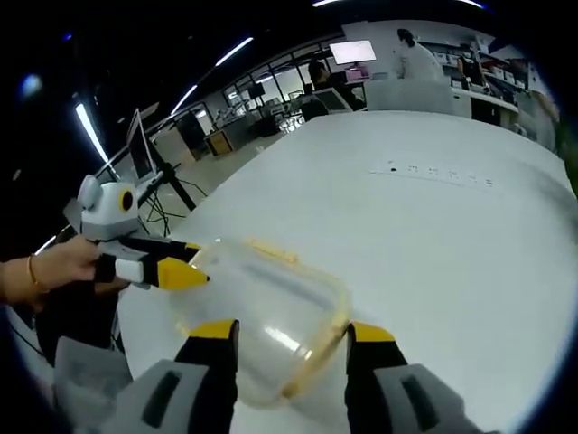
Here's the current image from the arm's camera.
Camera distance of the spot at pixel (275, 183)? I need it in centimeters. I'd say 44.0 cm.
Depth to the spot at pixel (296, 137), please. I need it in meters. 0.686 m from the camera.
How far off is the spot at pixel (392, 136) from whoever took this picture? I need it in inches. Around 17.0 in.
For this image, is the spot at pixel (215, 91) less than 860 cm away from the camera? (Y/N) Y
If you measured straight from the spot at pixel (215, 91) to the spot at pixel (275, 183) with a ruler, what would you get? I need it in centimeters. My estimate is 626.6 cm.
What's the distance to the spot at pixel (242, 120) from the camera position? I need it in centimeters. Looks like 413.9 cm.
